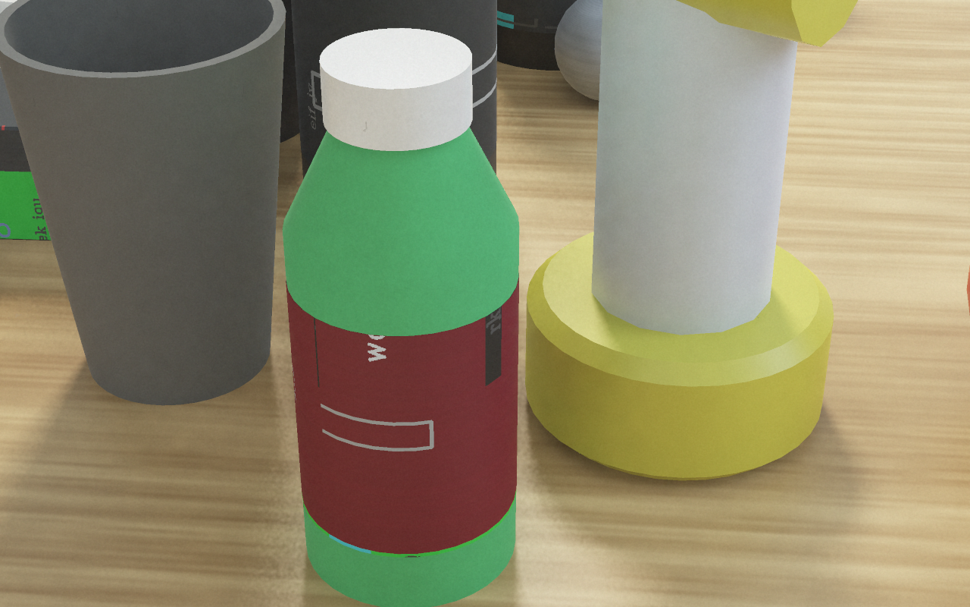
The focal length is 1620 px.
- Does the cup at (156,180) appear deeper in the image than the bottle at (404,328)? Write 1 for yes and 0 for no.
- 1
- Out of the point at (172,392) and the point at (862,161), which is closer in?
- the point at (172,392)
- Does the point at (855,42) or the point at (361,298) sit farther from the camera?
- the point at (855,42)
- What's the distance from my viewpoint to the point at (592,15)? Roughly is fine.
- about 57 centimetres
